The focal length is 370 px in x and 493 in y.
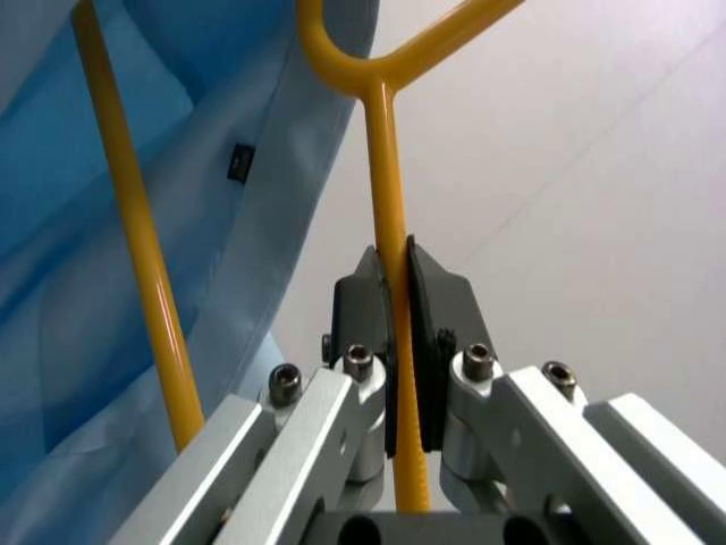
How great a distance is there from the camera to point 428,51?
13.9 cm

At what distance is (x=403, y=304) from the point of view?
0.421ft

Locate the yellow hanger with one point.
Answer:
(381, 147)

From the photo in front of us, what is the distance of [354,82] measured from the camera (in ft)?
0.461

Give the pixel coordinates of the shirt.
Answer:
(169,172)

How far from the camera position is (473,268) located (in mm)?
731

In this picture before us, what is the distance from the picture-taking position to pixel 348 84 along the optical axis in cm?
14.2

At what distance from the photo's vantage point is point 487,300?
70.8cm
